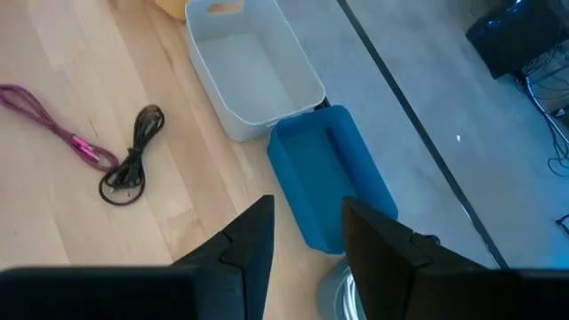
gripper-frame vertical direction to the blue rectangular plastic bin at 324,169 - down
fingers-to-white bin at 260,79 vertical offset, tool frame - 11 millimetres up
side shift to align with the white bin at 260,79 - 48 millimetres to the left
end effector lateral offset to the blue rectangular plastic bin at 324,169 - 55 millimetres to the right
